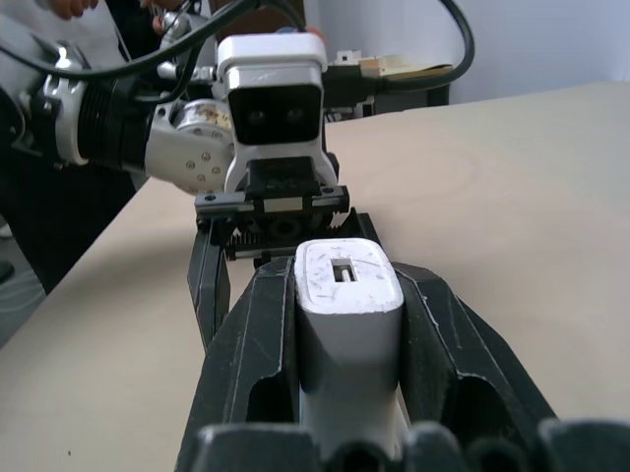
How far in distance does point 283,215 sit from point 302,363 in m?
0.113

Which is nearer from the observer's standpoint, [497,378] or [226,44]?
[497,378]

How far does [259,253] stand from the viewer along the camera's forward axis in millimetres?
195

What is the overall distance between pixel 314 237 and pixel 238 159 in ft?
0.179

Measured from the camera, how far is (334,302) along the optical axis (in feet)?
0.245

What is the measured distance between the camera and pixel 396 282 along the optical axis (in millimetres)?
79

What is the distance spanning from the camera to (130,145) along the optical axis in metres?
0.251

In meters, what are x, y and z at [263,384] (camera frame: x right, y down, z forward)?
(-0.007, 0.022, 0.058)

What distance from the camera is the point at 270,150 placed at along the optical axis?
19.4 centimetres

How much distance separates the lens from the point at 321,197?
0.602 ft

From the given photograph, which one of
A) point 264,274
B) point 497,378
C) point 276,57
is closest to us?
point 497,378

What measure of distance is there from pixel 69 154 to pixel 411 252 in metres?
0.234

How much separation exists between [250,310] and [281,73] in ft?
0.389

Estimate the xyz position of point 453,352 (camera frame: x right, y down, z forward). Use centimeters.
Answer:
(2.3, 1.9, 6.1)

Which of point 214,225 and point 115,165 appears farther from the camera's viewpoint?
point 115,165

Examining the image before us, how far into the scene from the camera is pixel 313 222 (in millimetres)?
193

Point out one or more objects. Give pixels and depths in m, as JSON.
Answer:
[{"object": "charger", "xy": [345, 325], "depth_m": 0.073}]

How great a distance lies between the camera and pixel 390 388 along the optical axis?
81 millimetres
